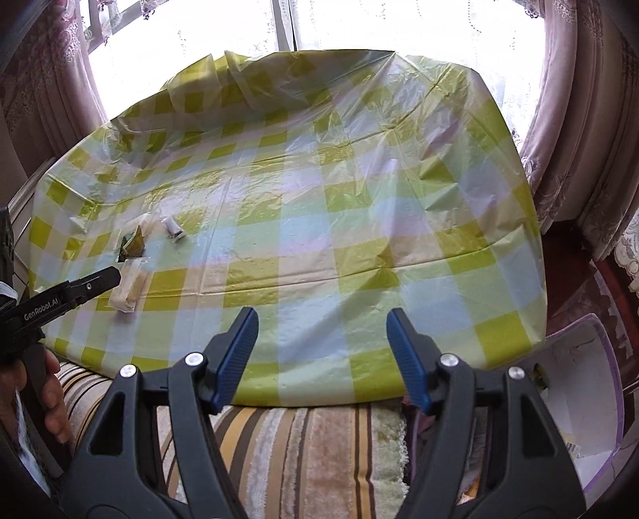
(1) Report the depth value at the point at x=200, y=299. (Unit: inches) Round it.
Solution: 9 inches
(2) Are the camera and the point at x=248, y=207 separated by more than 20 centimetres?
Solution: yep
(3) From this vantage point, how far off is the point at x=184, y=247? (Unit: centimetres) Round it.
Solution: 28 centimetres
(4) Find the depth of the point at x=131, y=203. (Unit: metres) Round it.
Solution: 0.38 metres
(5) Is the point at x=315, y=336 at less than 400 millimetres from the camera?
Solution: yep
